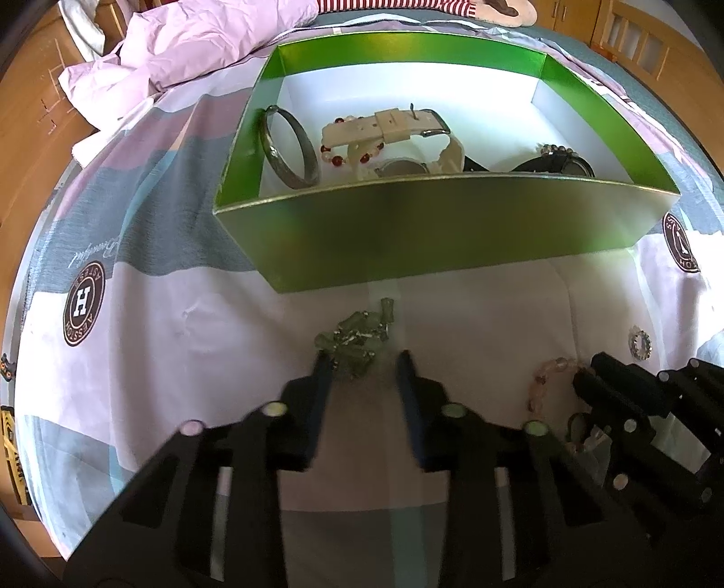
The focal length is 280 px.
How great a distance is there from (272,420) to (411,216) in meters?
0.082

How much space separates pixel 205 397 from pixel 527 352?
170 millimetres

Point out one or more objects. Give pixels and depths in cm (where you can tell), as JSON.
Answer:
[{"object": "green box", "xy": [434, 225], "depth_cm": 10.4}, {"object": "black watch", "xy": [561, 163], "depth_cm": 15.8}, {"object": "green stone bracelet", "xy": [357, 339]}, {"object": "cream-strapped watch", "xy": [407, 131], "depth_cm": 11.4}, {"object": "patterned bedsheet", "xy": [150, 317], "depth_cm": 14.1}, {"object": "dark bangle", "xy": [289, 149]}]

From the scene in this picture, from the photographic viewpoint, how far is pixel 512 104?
0.220m

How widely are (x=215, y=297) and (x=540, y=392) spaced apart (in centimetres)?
18.5

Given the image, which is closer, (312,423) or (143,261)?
(312,423)

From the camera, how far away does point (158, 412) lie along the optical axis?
116mm

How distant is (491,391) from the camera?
118mm

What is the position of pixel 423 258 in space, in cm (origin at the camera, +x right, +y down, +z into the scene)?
(2.9, -1.4, 12.8)

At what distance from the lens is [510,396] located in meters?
0.116

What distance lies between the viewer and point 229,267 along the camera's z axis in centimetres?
15.3

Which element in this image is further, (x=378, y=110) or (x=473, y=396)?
(x=378, y=110)

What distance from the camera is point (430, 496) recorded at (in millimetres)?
99

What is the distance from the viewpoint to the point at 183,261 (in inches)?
6.14

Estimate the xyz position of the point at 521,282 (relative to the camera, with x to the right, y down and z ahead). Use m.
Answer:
(0.090, -0.003, 0.139)

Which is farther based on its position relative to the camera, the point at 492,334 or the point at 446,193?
the point at 492,334

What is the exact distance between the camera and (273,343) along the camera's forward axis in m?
0.133

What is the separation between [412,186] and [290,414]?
81mm
